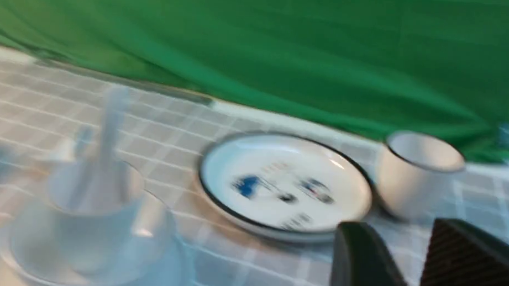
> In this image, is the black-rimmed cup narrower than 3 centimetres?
No.
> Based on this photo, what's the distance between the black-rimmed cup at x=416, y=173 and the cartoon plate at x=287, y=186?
13 centimetres
